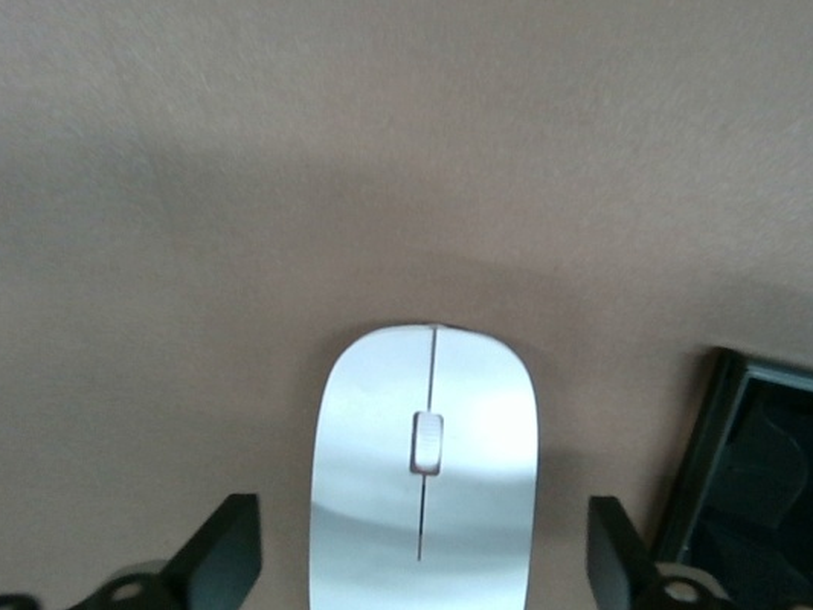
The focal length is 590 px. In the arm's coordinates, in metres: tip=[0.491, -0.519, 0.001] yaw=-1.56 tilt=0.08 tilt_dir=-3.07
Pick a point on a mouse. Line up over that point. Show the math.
Mouse: at (423, 481)
Where the gripper would land: (423, 535)
Offset right in the image ~ 0.001 m
Offset up in the image ~ 0.025 m
Image right, in the arm's axes = (cos(yaw), sin(yaw)) = (cos(-1.56), sin(-1.56)) = (0.011, -1.000)
Image up, in the arm's axes = (-sin(yaw), cos(yaw)) = (1.000, 0.011)
Move = offset right * image right + offset up * image up = 0.001 * (0.011, -1.000) + 0.025 * (1.000, 0.011) = (0.025, -0.001) m
New position = tip + move = (0.491, -0.519) + (0.025, -0.001) = (0.516, -0.520) m
Length of the move = sqrt(0.025**2 + (-0.001)**2) = 0.025 m
Lined up before the move (within 0.02 m)? 0.025 >= 0.02, so no
